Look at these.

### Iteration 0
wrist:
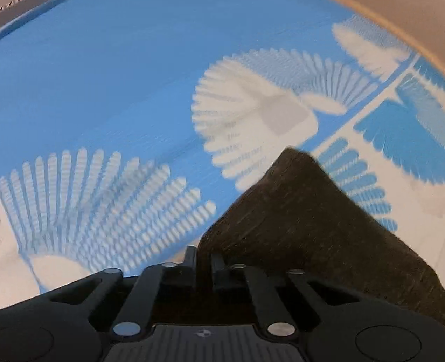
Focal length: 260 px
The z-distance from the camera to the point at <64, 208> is 0.176 meters.
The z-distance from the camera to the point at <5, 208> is 0.168 meters.
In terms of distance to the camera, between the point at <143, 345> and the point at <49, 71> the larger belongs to the point at <49, 71>.
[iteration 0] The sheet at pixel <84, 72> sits 0.270 meters from the camera.
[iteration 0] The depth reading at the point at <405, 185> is 0.220 meters.

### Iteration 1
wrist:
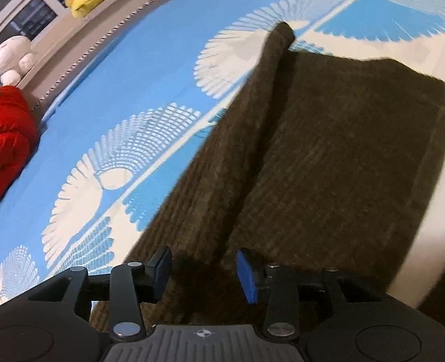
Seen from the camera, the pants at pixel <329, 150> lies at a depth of 0.178 meters.
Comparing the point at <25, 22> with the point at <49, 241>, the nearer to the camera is the point at <49, 241>.

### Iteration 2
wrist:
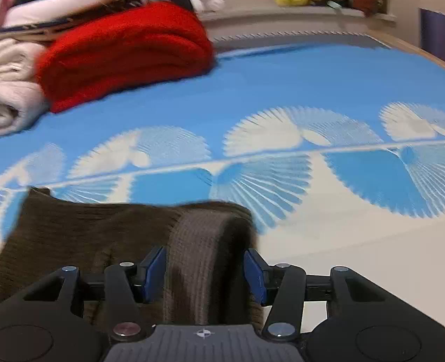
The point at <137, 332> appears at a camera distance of 0.053 meters.

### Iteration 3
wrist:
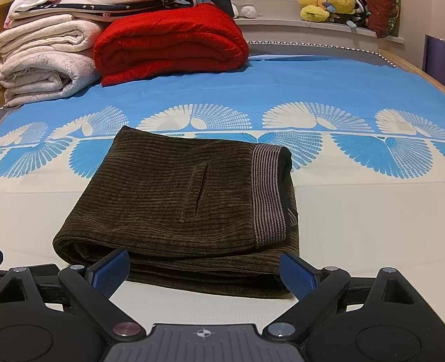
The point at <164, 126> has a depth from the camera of 0.619 meters.
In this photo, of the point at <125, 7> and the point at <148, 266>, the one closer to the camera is the point at <148, 266>.
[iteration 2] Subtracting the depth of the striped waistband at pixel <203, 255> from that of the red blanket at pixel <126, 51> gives 0.468 meters.
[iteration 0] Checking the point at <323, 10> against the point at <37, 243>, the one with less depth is the point at <37, 243>.
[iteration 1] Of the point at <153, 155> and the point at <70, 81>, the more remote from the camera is the point at <70, 81>.
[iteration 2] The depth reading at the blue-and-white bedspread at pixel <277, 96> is 0.573 meters.
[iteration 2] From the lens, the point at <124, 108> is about 0.666 meters away.
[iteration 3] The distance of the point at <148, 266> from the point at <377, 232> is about 0.331 meters.
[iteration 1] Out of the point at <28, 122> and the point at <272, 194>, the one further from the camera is the point at <28, 122>.
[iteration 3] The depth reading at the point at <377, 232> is 0.344 meters.
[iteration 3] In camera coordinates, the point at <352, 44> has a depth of 1.218 meters.
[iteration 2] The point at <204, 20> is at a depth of 1.085 meters.
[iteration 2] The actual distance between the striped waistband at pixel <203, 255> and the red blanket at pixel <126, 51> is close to 0.693 meters.
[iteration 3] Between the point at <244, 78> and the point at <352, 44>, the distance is 0.876 meters.
